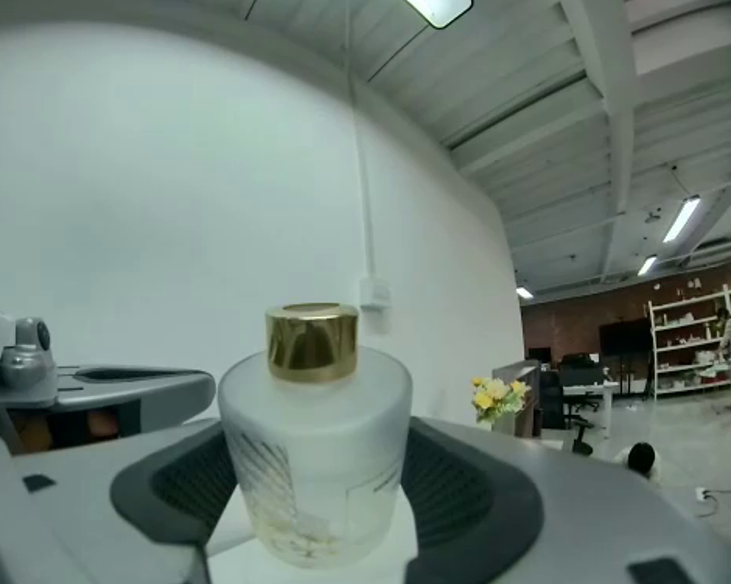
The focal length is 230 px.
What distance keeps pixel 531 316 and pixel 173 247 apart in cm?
683.1

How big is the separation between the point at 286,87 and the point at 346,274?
28.02 inches

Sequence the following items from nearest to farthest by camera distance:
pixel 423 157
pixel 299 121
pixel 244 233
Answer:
pixel 244 233
pixel 299 121
pixel 423 157

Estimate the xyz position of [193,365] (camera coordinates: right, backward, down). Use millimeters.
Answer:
(-310, -345, 138)

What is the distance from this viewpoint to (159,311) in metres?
0.32

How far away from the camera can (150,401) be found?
8.2 cm

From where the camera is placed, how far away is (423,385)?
2.682ft

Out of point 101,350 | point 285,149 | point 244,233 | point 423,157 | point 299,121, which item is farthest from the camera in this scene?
point 423,157

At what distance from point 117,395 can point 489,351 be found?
61.77 inches

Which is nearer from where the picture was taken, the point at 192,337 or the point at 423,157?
the point at 192,337

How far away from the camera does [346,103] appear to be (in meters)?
0.87

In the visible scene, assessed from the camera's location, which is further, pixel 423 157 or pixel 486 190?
pixel 486 190

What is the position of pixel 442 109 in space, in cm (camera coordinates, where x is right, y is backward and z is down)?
(53.3, -129.3, -114.8)

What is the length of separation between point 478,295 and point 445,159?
0.95 m

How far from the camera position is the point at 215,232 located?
419 millimetres

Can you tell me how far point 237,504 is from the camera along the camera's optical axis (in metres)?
0.33

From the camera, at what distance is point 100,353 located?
0.758 feet

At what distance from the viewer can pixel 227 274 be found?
42.5 centimetres

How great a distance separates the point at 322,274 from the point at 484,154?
5.150 feet

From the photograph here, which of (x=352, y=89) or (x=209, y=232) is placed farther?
(x=352, y=89)

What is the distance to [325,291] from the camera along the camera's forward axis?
59.3 centimetres

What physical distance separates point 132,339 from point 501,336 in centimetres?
188.4

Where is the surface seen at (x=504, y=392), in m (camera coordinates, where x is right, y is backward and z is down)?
(0.430, -0.652, 0.294)
